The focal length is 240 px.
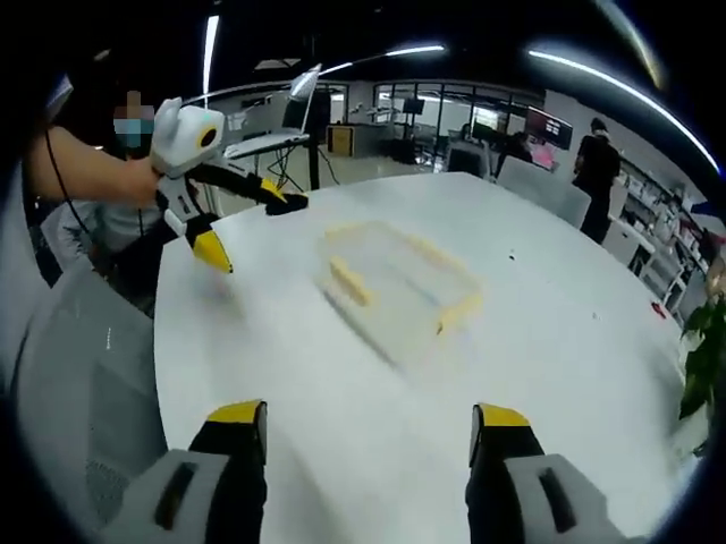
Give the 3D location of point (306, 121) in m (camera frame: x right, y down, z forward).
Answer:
(-0.165, -0.478, 0.549)

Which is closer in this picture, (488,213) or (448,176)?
(488,213)

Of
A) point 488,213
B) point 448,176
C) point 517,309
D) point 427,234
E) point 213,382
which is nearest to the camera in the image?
point 213,382

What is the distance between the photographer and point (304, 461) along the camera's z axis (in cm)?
15.4

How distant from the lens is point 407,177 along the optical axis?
76.7 cm

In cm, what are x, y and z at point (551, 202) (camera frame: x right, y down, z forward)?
(76.3, -35.1, 70.5)

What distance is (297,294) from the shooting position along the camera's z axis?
30.3 cm

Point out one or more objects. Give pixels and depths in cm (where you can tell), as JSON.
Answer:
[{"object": "table", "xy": [567, 374]}, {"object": "container", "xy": [397, 278], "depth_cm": 33.7}, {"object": "grey chair", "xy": [79, 385]}]

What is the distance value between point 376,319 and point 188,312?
257 millimetres

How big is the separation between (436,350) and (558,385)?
17.0 cm

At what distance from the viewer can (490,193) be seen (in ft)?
2.44

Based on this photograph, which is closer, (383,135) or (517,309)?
(517,309)

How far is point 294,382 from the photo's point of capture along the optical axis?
21.1 centimetres

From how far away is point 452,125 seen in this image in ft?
12.73

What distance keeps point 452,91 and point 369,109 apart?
72.02 inches

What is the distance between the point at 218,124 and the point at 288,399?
293 millimetres

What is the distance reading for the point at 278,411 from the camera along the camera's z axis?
0.610 feet

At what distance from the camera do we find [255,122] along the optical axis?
3.84 m
